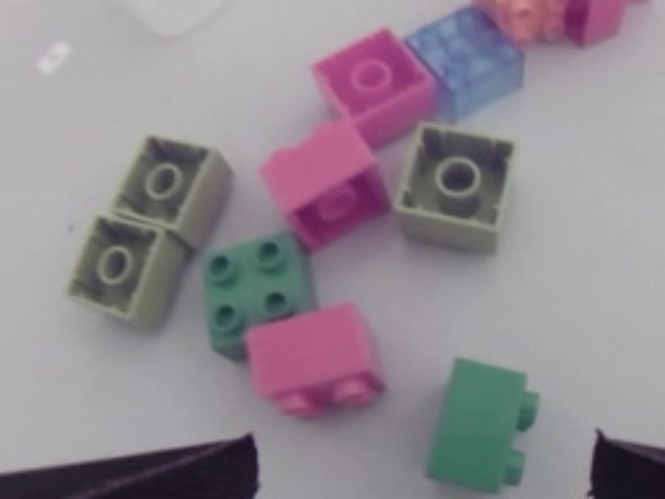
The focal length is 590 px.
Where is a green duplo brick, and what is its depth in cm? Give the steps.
Location: (481, 424)
Endpoints: (470, 488), (498, 366)
Size in the image = √((498 - 470)² + (488 - 366)²) = 125 px
Actual size ≈ 3.1 cm
Depth = focal length × actual size / size in the image = 590 × 3.1 / 125 = 14.6 cm
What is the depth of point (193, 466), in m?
0.081
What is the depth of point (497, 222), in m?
0.165
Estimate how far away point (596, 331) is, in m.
0.178
